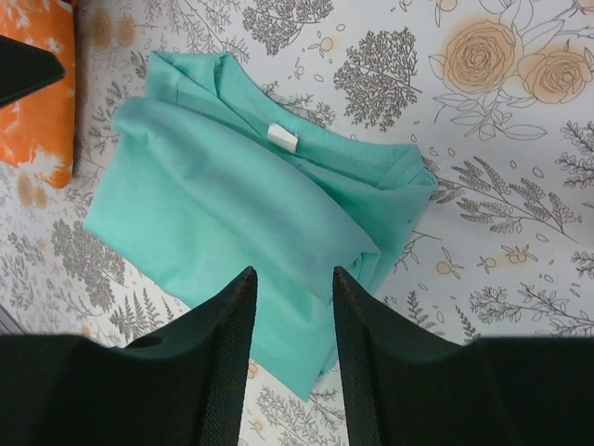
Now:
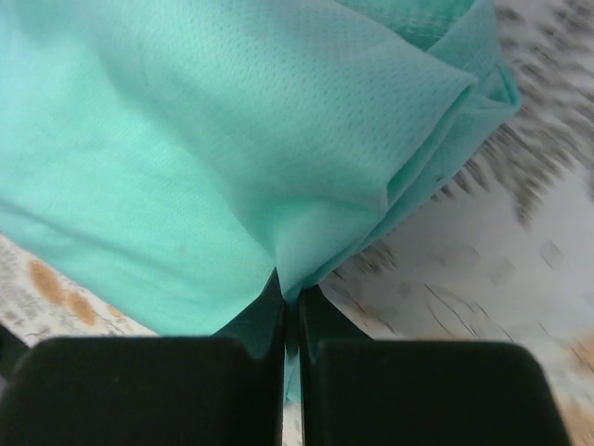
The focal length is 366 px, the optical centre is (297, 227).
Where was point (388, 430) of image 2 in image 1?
on the gripper
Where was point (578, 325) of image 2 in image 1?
out of view
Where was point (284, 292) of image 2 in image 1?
on the gripper
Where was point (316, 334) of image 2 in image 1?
on the gripper
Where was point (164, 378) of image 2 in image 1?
on the gripper
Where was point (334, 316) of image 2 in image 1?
on the gripper
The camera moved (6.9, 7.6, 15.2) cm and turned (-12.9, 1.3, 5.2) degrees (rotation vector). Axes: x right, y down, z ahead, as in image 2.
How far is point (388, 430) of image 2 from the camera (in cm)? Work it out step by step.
Same point in image 1: it moves with the camera, so can't triangulate
Estimated depth: about 2.9 cm
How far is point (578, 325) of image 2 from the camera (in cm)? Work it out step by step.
Same point in image 1: out of view, so can't triangulate
Estimated depth: about 11.3 cm
